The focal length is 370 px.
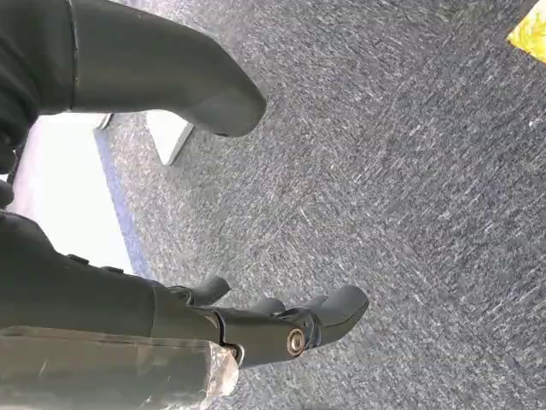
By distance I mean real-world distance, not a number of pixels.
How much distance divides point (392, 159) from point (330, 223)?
0.18 meters

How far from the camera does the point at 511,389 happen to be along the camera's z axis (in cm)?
53.3

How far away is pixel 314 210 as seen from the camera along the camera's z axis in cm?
82.2

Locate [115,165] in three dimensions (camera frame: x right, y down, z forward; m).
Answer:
(-0.694, -0.175, 1.612)

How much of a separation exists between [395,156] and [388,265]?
0.20m

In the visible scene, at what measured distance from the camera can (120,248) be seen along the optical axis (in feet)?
4.93

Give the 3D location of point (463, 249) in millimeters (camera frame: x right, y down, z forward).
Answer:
(308, 73, 598)

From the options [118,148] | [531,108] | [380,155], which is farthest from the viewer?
[118,148]

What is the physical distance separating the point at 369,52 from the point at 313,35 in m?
0.17

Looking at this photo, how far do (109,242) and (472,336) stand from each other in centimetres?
144.1

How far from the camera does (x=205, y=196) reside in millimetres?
1119

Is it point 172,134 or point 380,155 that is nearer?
point 380,155

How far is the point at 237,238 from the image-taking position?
994 millimetres

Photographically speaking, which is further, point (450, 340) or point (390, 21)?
point (390, 21)

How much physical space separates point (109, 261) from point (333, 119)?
47.79 inches

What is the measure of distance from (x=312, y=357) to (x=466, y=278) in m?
0.36

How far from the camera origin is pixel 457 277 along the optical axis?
0.60m

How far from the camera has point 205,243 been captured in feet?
3.60

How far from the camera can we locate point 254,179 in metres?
0.97

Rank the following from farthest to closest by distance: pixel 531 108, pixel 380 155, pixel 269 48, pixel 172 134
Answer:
pixel 172 134 → pixel 269 48 → pixel 380 155 → pixel 531 108

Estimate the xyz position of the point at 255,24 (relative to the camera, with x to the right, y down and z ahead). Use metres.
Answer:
(-0.049, -0.505, 1.030)

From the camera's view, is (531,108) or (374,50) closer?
(531,108)

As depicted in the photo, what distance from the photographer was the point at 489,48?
1.980 feet
